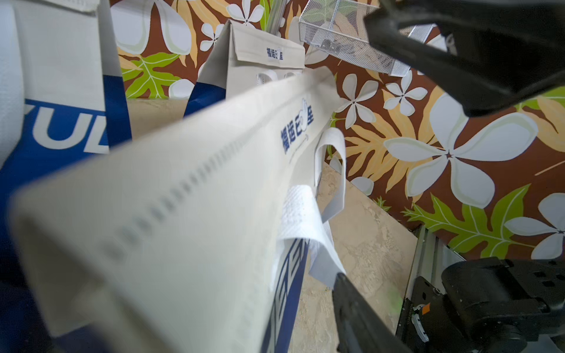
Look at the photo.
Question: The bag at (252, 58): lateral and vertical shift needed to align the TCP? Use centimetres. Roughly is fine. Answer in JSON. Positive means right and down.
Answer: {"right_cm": -3, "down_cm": -10}

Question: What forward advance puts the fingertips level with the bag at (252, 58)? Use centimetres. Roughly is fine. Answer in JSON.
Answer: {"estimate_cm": 19}

